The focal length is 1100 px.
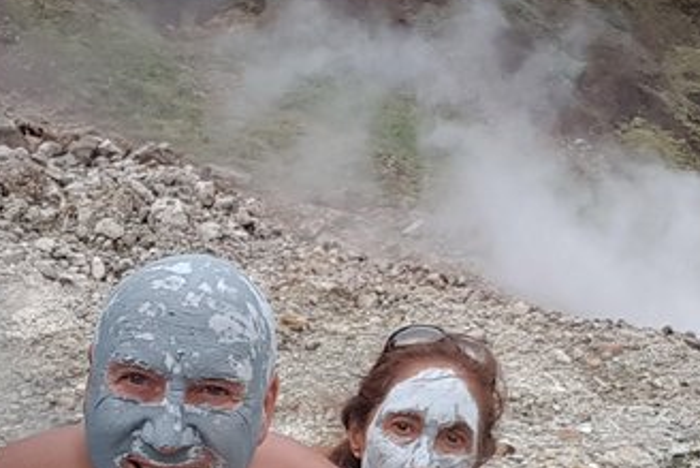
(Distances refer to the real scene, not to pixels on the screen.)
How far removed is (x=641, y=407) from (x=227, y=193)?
4.03 metres

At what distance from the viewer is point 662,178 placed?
14695mm

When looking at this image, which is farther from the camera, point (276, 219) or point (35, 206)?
point (276, 219)

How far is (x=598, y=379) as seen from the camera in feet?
21.6

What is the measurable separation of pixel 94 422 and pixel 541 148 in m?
13.0

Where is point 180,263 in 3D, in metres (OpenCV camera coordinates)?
(-0.26, 0.05, 1.67)

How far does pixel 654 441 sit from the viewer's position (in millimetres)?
5693

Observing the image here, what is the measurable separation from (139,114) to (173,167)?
1.97 metres

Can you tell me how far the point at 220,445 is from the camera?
5.23ft

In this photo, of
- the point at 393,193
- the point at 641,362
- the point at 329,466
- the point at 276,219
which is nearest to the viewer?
the point at 329,466

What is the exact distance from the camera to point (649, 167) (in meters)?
14.8

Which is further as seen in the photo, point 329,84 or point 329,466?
point 329,84

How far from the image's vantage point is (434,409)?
2.06m

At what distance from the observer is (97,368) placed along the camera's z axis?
163 cm

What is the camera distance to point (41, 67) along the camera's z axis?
1091cm

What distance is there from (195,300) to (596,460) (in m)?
4.14

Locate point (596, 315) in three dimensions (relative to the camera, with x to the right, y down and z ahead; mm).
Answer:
(2078, 684, 9203)

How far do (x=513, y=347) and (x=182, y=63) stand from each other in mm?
7066

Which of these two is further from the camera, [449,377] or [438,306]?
[438,306]

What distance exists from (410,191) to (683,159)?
6.90 metres

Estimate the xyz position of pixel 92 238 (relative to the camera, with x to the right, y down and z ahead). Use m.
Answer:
(-1.68, 0.03, 7.21)

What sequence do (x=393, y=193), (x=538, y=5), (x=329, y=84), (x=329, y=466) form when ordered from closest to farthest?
(x=329, y=466), (x=393, y=193), (x=329, y=84), (x=538, y=5)

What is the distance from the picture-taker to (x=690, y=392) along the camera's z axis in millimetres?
6460
